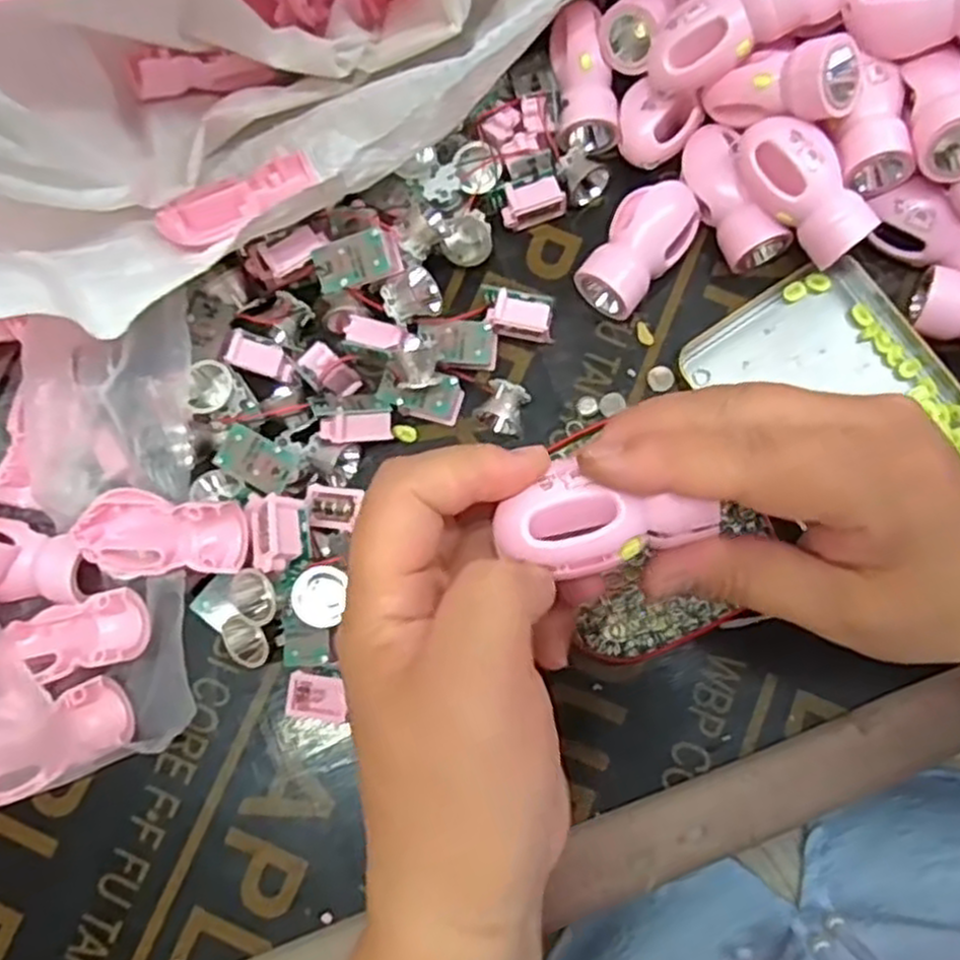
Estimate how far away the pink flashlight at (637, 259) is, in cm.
35.6
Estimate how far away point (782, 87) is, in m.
0.32
